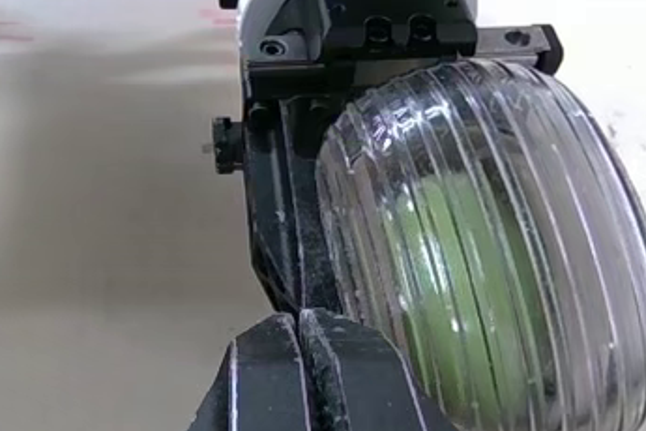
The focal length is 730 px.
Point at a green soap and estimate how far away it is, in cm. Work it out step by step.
Pixel: (461, 326)
Edges: (445, 177), (495, 427)
Size in pixels = √((495 − 445)² + (427 − 177)²) = 255 px
True size ≈ 3.5 cm
Distance = focal length × true size ÷ size in pixels = 730 × 3.5 ÷ 255 = 10.0 cm
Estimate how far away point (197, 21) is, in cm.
30.5
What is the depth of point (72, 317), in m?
0.216
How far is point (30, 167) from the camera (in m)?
0.253
